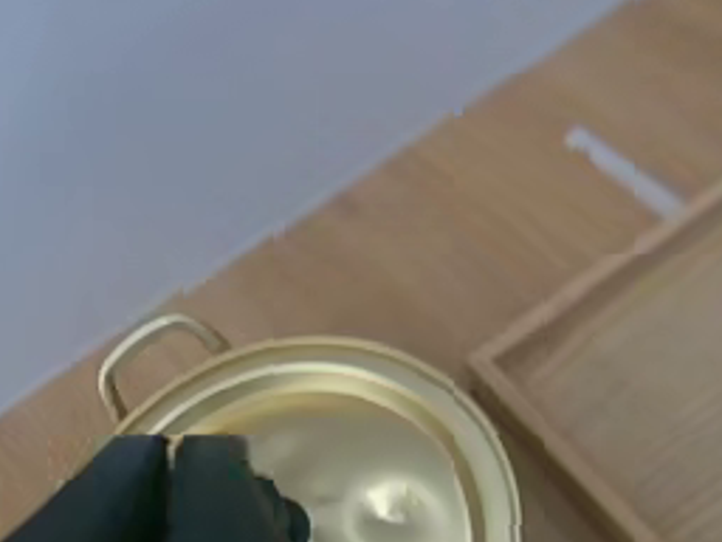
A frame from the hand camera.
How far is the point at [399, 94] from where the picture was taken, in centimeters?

56.7 centimetres

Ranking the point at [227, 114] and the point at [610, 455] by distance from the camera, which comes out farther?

the point at [227, 114]

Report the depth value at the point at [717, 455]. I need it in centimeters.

42.9 centimetres

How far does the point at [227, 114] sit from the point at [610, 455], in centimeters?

22.9 centimetres

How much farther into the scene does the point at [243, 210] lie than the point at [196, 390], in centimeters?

12.9 centimetres

